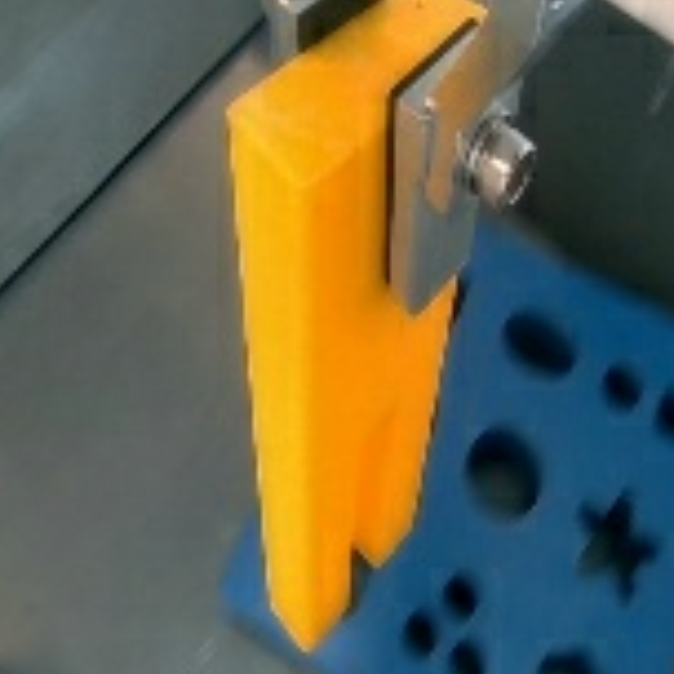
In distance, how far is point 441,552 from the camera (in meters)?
0.38

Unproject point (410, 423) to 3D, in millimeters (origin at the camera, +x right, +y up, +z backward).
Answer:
(21, -18, -196)

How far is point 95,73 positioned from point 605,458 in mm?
418

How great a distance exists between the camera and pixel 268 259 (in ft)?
0.44

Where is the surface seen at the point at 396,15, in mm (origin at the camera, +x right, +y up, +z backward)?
(12, 47, -134)

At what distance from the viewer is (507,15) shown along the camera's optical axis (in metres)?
0.11

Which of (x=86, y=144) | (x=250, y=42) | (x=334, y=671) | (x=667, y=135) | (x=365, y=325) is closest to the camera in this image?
(x=365, y=325)

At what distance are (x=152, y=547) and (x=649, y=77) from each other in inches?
14.54

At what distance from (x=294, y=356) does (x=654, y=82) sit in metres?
0.33

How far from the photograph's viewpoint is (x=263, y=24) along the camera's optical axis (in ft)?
1.94

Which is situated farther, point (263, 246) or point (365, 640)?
point (365, 640)

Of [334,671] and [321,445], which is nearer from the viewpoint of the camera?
[321,445]

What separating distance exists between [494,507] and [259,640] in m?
0.16

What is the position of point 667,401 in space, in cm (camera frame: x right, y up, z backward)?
(19.5, -2.9, -40.4)

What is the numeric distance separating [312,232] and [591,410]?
0.32 metres

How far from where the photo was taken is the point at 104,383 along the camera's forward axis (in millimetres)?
486

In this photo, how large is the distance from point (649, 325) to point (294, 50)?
34.7 centimetres

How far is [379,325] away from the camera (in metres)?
0.16

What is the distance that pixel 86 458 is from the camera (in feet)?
1.53

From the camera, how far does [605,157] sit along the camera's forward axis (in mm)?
437

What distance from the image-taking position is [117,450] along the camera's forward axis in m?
0.47

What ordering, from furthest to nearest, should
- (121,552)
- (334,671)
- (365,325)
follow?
(121,552), (334,671), (365,325)

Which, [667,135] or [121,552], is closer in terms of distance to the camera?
[667,135]
